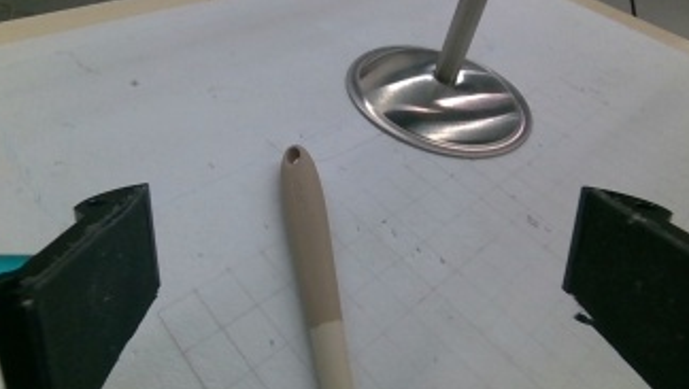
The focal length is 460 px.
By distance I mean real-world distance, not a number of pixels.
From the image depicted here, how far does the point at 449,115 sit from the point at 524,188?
0.243 ft

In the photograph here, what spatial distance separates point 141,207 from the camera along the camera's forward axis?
0.082m

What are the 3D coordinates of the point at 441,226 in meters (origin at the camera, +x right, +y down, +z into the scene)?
(0.056, 0.019, 0.277)

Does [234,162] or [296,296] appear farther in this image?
[234,162]

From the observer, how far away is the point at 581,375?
226 mm

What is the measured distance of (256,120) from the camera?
1.027 feet

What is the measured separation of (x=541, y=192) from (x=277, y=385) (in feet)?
0.704

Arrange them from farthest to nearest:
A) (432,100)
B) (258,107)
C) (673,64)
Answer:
(673,64)
(432,100)
(258,107)

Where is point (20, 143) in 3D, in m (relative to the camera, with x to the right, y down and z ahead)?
(-0.193, -0.030, 0.260)

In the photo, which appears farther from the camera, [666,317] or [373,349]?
[373,349]

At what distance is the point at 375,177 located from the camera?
0.295 meters

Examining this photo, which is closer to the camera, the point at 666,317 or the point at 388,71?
the point at 666,317

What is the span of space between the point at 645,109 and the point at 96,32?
469 millimetres

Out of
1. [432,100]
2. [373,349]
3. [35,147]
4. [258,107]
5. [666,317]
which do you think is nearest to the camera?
[666,317]

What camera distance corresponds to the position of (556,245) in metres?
0.282

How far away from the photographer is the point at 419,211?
28.2 centimetres

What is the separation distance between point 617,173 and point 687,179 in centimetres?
5.7

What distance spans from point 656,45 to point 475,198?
15.04 inches

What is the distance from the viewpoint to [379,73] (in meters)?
0.371

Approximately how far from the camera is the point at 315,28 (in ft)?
1.369

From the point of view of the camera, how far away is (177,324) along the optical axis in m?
0.205

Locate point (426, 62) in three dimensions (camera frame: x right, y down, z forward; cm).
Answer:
(6.8, -11.1, 38.9)

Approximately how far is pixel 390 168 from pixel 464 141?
0.210 ft
